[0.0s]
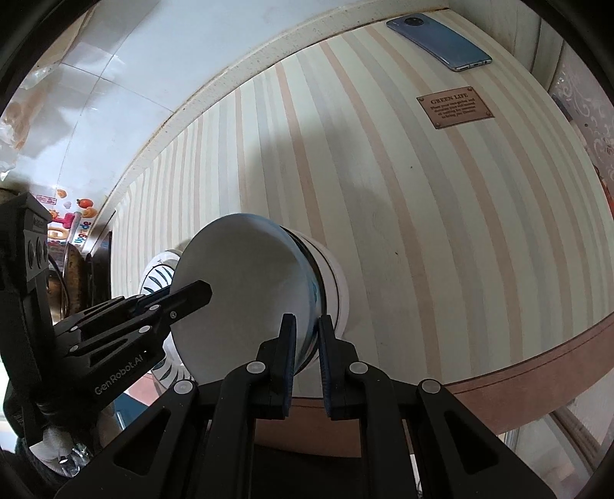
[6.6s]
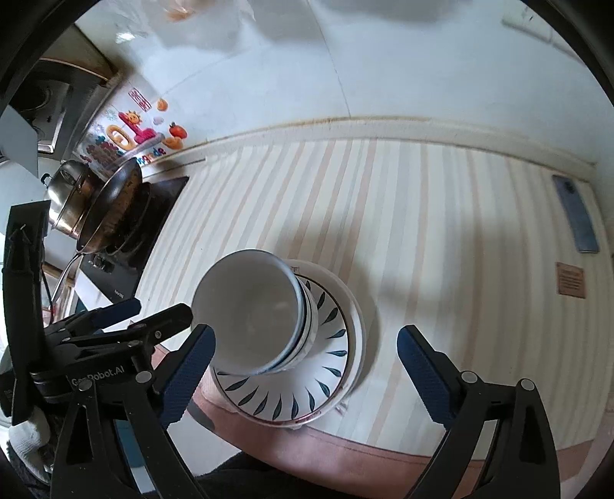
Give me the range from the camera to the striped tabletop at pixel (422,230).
I'd say 11.4 in.
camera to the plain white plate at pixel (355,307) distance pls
Its depth is about 9.7 in.
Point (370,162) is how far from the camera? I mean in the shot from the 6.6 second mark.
Roughly 14.3 in from the viewpoint.
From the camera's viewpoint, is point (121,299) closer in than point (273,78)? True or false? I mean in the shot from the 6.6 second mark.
false
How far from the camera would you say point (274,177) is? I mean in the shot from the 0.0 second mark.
Looks like 10.1 in.
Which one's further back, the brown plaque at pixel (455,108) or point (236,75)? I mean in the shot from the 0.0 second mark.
The more distant is point (236,75).
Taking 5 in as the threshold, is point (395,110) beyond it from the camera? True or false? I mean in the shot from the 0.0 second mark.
true
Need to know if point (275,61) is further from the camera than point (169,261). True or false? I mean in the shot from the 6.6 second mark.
false
